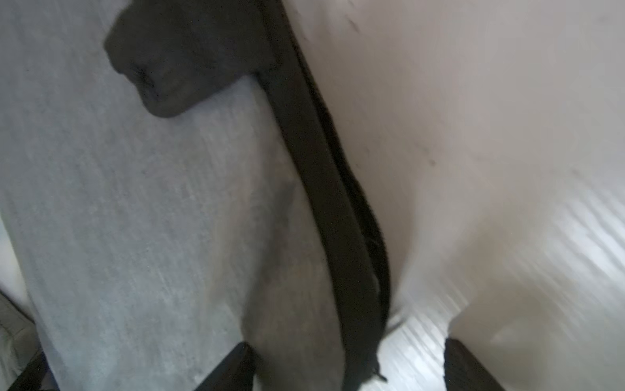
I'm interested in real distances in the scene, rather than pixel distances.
> What's the spatial distance between point column 61, row 188 and point column 233, row 265?
10.7 cm
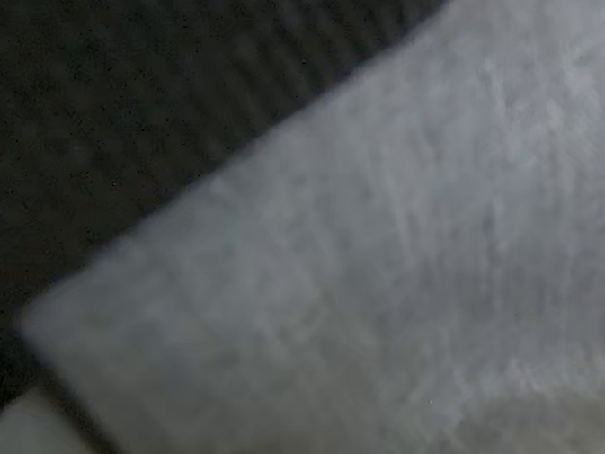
> What's the spatial distance between point column 596, row 26 and point column 575, row 7?
0.4 cm
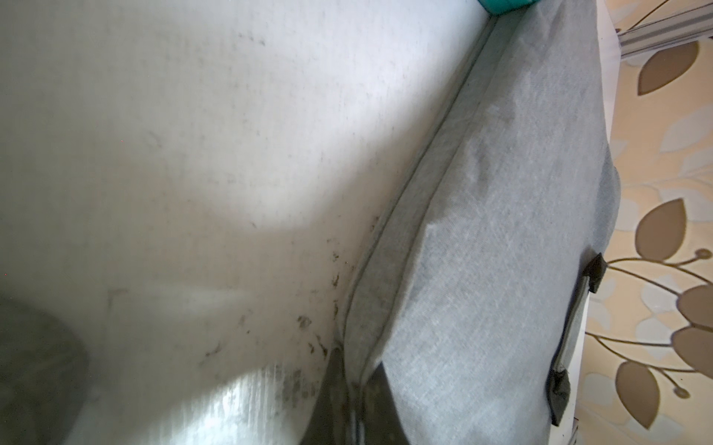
> What's the spatial distance between point column 409, row 59 and point column 274, row 355?
13.9 cm
